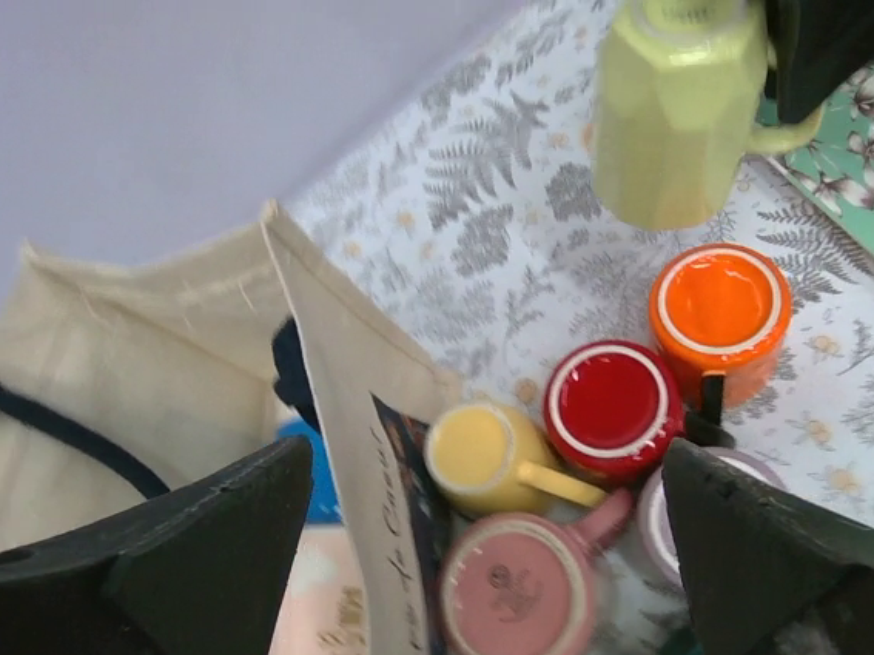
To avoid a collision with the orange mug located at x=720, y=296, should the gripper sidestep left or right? Left
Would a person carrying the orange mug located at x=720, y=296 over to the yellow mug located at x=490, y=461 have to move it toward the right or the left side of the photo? Left
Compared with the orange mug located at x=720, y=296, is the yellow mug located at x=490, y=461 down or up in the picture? Down
